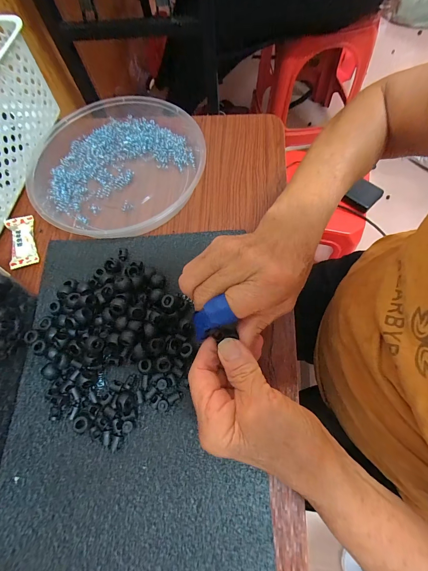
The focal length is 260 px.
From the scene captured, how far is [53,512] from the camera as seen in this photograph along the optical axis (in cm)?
23.3

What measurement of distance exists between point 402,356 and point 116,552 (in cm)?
29.4

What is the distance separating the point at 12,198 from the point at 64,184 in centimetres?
7.3

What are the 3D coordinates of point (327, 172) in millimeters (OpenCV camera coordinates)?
(104, -104, 243)

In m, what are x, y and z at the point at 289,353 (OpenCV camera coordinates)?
(0.081, 0.073, 0.283)

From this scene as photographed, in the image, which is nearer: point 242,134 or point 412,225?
point 242,134

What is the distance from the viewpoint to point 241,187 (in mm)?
361

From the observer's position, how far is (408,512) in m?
0.19

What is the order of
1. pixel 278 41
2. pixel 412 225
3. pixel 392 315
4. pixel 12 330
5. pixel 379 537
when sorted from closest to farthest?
pixel 379 537, pixel 392 315, pixel 12 330, pixel 278 41, pixel 412 225

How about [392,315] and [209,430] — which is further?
[392,315]

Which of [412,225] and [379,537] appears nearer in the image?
[379,537]

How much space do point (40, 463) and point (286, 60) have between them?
3.340 ft

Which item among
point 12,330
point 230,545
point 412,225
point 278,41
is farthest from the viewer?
point 412,225

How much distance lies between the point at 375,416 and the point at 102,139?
50.2cm

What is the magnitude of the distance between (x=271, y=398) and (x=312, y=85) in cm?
138.4

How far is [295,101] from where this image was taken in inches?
46.95

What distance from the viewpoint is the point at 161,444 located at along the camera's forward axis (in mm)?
247

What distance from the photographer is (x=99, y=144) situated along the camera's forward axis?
0.40 m

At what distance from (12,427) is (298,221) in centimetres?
33.6

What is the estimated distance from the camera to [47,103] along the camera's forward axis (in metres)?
0.40

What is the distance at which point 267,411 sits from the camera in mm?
160

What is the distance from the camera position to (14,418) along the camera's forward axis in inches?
10.42

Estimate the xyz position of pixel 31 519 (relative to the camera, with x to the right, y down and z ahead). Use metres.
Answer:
(-0.161, 0.206, 0.233)
